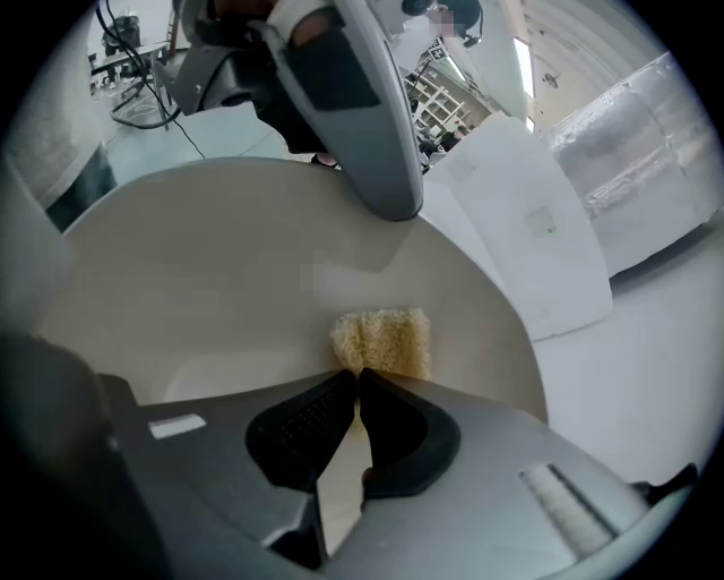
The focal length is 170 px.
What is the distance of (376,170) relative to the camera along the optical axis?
0.054 m

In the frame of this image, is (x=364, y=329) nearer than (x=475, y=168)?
Yes

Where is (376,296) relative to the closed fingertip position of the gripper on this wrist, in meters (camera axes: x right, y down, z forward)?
(0.017, -0.047, 0.003)

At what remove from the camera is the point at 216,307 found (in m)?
0.077

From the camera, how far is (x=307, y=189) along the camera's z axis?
2.93 inches

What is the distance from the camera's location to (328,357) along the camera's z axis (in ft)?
0.369

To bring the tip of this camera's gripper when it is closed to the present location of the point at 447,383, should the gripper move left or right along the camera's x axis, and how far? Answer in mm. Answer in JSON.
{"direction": "right", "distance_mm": 64}

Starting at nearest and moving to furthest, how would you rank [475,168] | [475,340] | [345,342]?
1. [475,340]
2. [345,342]
3. [475,168]

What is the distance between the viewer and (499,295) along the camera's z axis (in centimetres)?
7.9

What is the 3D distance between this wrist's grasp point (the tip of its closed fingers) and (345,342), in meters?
0.016

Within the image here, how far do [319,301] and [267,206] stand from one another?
5.7 centimetres

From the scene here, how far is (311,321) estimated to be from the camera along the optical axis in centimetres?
9.5

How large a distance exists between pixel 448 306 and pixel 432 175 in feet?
1.403

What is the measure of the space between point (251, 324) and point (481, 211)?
0.451 m

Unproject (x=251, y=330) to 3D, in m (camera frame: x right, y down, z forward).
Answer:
(-0.061, 0.025, 0.085)

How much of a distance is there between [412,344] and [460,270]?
6.0 centimetres

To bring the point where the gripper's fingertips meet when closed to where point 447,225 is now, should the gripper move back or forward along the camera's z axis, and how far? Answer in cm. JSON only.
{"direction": "forward", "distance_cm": 15.2}

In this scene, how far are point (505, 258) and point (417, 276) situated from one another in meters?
0.370

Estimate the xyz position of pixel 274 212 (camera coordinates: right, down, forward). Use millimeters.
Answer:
(-43, -37, 77)

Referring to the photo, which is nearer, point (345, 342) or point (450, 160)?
point (345, 342)

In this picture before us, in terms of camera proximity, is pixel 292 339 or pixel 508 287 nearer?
pixel 292 339

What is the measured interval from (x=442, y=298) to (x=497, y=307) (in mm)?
32

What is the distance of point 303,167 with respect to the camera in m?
0.070

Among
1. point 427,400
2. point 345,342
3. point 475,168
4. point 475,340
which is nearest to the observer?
point 427,400

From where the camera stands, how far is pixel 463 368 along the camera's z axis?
8.9 centimetres

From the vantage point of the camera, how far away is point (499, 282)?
0.319 m

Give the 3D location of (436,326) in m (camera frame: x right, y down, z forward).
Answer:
(0.053, 0.028, 0.112)
